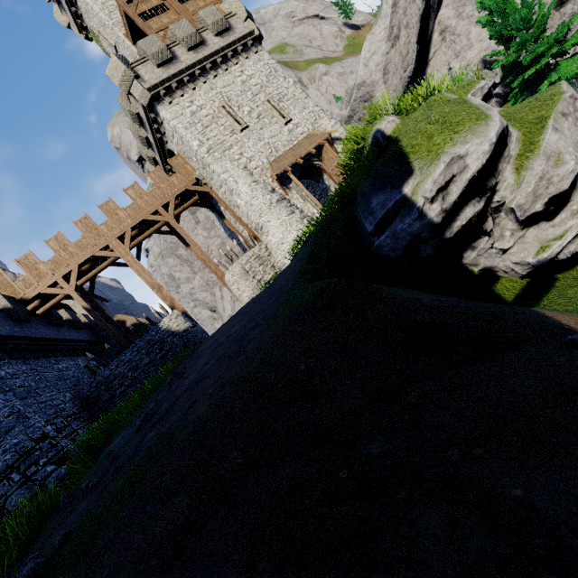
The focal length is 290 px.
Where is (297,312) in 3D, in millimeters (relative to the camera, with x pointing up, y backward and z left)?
(-415, -5008, -149)

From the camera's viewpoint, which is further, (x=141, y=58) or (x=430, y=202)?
(x=141, y=58)

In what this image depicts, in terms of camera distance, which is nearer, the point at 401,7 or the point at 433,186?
the point at 433,186

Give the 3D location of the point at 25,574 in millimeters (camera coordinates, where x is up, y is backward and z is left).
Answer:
(-3299, -3336, 3039)

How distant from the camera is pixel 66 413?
15156 mm

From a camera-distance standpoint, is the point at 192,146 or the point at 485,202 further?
the point at 192,146

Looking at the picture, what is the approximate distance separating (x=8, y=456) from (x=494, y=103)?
3589cm

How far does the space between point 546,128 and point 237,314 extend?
39.3ft

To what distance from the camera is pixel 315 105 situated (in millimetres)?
22156

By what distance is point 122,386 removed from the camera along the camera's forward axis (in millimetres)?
17750

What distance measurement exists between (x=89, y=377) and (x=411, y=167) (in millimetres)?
23780

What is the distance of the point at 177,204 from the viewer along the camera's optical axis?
2288 cm

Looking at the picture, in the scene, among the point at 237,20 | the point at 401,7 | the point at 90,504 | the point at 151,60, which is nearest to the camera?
the point at 90,504

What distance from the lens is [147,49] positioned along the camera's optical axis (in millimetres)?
18891

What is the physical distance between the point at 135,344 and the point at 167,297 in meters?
3.61

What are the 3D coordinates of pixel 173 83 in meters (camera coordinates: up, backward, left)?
(13.87, -19.52, 7.78)

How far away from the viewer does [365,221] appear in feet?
22.1

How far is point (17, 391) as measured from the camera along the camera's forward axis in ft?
44.1

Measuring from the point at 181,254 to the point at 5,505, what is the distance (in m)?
51.1

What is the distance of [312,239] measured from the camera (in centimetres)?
874

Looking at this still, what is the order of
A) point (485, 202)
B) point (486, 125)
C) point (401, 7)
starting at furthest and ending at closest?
point (401, 7) > point (485, 202) > point (486, 125)

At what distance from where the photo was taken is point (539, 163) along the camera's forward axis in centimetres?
529

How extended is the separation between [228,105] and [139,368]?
18869mm
